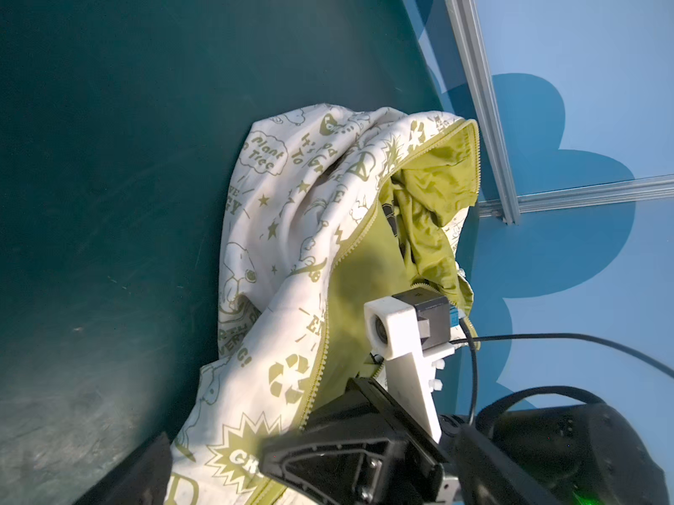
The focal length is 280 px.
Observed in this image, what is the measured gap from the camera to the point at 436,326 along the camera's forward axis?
174 millimetres

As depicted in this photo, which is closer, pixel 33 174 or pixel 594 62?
pixel 33 174

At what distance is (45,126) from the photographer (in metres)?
0.14

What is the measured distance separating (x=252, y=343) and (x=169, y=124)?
0.15m

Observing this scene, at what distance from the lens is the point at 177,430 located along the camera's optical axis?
0.18 m

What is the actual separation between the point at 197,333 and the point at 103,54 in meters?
0.17

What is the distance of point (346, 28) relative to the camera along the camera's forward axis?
351 millimetres

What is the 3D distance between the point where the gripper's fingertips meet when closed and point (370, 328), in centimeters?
10.1

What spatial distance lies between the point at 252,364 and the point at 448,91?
0.63 metres

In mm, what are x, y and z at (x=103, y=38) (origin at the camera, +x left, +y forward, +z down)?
(134, 160, -114)

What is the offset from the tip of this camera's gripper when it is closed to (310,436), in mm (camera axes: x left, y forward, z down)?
(6, 74, 45)

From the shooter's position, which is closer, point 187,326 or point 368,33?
point 187,326

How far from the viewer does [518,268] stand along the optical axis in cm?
79.1

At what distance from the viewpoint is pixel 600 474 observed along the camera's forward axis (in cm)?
15.4

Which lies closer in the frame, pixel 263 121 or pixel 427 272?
pixel 263 121

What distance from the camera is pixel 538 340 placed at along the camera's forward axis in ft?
2.35

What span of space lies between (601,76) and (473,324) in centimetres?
52.6

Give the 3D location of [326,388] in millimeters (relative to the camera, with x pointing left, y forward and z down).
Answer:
(10, 230, 108)

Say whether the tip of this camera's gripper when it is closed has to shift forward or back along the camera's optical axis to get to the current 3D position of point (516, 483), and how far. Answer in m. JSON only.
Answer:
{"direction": "back", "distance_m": 0.017}

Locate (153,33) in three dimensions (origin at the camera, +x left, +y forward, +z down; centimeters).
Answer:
(11.7, 18.1, -13.0)

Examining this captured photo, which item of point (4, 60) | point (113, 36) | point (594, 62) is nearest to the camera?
point (4, 60)

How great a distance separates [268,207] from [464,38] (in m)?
0.44

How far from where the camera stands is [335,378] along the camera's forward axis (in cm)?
23.8

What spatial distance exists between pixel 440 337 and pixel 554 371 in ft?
2.28

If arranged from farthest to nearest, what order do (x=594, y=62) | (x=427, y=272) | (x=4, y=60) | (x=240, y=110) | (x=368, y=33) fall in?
(x=594, y=62)
(x=427, y=272)
(x=368, y=33)
(x=240, y=110)
(x=4, y=60)

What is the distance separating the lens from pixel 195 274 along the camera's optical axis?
7.76 inches

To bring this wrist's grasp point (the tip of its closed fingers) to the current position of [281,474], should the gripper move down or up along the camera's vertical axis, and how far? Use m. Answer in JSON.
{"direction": "down", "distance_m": 0.062}
